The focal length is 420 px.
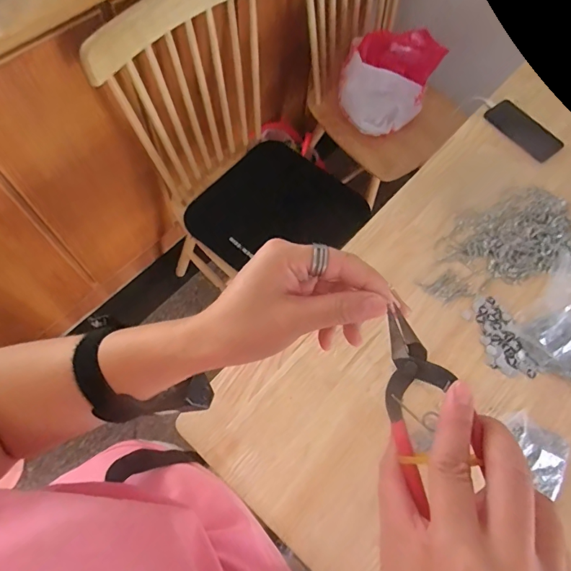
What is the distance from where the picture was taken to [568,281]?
2.166 ft

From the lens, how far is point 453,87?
4.176 feet

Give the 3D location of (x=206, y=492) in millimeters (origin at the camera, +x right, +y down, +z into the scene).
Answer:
(-82, 216, 437)

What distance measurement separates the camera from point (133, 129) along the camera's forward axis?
0.91 metres

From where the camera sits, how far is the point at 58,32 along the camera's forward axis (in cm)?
71.4

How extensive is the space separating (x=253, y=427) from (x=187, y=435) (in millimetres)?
92

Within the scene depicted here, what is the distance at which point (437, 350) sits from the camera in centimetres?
64.2

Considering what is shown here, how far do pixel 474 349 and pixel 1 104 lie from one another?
2.927ft

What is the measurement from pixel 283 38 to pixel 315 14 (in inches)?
7.01

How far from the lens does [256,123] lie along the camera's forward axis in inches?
44.32

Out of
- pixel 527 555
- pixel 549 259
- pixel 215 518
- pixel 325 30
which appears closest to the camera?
pixel 527 555

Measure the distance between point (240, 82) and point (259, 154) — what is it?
0.578 feet

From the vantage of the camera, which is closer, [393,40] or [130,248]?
[393,40]

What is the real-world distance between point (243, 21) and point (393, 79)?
41.0 cm

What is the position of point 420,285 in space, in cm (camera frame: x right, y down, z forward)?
(22.4, -0.1, 69.2)

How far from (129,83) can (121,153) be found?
18.3cm

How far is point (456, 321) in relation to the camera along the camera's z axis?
0.67 meters

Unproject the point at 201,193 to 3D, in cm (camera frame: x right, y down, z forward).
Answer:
(-22.3, -24.4, 111.1)

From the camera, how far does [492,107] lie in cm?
87.0

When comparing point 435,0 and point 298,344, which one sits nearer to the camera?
point 298,344

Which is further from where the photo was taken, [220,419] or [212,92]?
[212,92]

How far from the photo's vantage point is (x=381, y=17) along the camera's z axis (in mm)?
1199

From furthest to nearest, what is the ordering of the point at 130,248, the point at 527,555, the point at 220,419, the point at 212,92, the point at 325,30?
the point at 130,248, the point at 325,30, the point at 212,92, the point at 220,419, the point at 527,555
